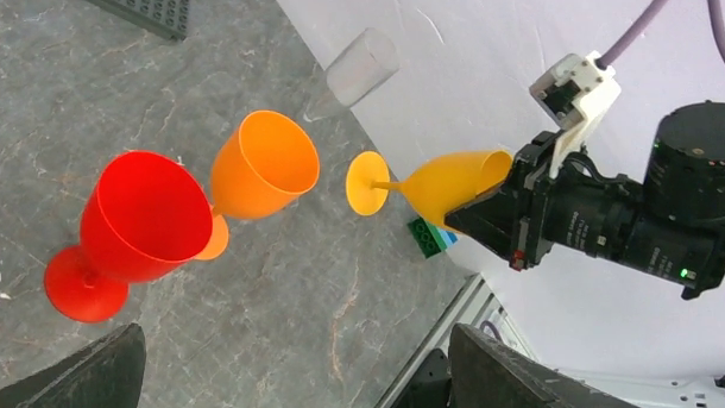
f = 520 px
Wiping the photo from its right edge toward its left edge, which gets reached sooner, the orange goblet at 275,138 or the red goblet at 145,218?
the orange goblet

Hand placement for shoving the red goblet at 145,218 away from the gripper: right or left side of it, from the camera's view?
right

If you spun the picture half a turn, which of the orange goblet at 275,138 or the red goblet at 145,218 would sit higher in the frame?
the red goblet

